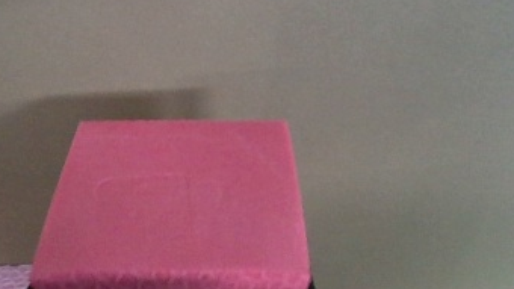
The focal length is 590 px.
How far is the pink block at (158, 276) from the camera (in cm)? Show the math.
Real size: about 5.8 cm
Edge pixels: (32, 276), (309, 276)
Size in the image = 309 - 32 = 277 px
Distance = focal length * real size / size in the image = 590 * 5.8 / 277 = 12.4 cm
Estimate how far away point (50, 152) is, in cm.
21.6
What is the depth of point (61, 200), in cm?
14.0
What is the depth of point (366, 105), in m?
0.24
